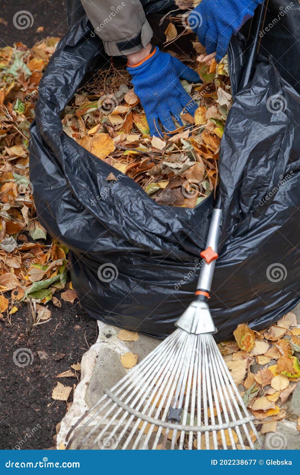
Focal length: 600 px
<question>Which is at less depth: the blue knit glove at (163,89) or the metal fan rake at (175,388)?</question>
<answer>The metal fan rake</answer>
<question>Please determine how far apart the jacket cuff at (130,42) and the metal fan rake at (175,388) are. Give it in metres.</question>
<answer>0.85 meters</answer>
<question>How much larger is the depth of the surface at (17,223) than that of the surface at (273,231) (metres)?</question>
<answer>0.37 meters</answer>
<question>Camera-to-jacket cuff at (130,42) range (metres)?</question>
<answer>1.50 meters</answer>
